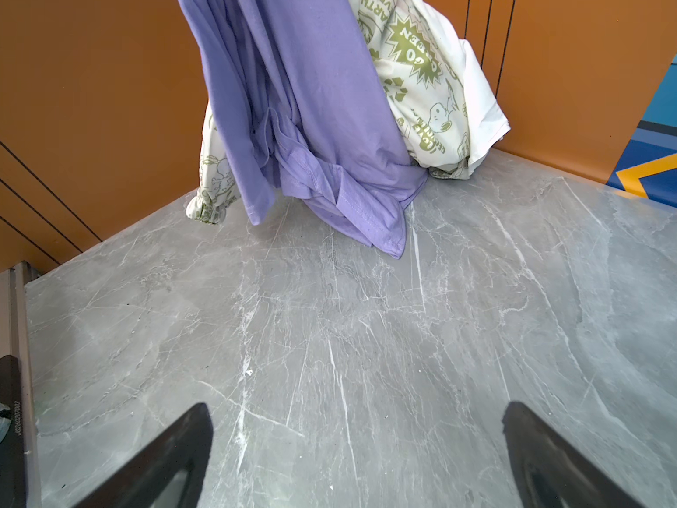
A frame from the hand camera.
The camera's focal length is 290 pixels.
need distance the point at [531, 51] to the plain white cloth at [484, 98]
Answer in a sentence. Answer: Between the point at [531, 51] and the plain white cloth at [484, 98], the distance is 6.5in.
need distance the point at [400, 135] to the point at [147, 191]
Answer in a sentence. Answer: Between the point at [400, 135] and the point at [147, 191], the distance is 20.5in.
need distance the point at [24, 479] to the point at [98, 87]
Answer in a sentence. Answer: Between the point at [24, 479] and the point at [98, 87], the distance is 19.7in.
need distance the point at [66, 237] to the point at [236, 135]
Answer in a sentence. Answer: Between the point at [66, 237] and the point at [236, 135], the distance is 19.1in.
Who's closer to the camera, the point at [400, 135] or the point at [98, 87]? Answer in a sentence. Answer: Of the point at [400, 135] and the point at [98, 87], the one in front from the camera's view is the point at [400, 135].
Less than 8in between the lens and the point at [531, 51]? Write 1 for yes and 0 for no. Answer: 0
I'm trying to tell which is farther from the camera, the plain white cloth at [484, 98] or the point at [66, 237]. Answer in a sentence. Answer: For the plain white cloth at [484, 98] versus the point at [66, 237], the deeper object is the point at [66, 237].
